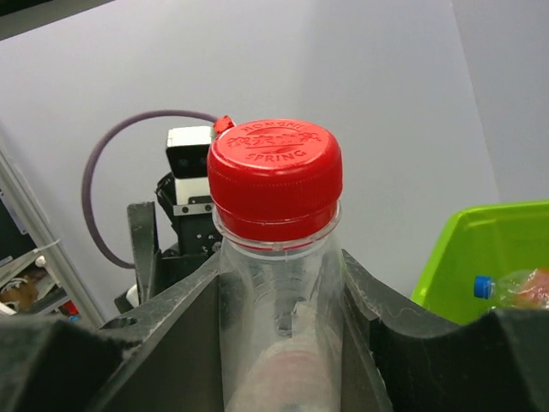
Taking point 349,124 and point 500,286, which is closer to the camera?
point 500,286

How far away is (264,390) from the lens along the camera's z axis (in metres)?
0.107

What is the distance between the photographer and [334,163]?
8.8 centimetres

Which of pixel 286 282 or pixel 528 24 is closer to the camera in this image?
pixel 286 282

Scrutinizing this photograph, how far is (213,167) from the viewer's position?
90 millimetres

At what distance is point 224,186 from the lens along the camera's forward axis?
0.289ft

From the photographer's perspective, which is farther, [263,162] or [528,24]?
[528,24]

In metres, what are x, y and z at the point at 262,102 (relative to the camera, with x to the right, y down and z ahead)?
(-0.026, -0.224, 0.808)

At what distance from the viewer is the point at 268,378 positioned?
0.106 meters

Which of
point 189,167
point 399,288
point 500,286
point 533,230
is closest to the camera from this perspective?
point 189,167

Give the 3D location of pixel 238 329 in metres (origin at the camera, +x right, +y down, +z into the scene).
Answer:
(-0.010, 0.035, 0.106)

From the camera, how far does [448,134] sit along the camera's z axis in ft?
2.989

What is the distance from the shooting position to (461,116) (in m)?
0.906

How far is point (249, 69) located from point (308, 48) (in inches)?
5.42

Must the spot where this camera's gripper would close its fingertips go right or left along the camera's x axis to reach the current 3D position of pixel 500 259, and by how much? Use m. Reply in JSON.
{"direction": "right", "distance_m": 0.358}

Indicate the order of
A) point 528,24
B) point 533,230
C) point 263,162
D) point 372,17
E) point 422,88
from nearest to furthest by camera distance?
point 263,162 → point 533,230 → point 528,24 → point 372,17 → point 422,88

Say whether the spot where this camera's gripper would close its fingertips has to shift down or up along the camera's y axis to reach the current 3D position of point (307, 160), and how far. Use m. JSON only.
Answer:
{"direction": "up", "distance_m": 0.029}

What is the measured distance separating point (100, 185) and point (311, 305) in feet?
2.545

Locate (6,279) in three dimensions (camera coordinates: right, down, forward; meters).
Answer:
(-1.925, 0.528, 2.745)

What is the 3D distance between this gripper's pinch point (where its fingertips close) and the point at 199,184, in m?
0.213

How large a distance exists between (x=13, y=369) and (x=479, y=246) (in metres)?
0.645

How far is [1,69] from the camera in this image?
0.707 meters

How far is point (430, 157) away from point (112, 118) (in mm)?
734

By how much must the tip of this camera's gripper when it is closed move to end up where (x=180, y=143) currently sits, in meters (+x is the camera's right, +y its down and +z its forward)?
(-0.083, -0.070, 0.167)

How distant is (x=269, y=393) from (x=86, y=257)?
0.815 m

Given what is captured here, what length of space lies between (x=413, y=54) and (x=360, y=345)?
0.915 meters

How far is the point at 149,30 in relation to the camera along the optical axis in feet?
2.413
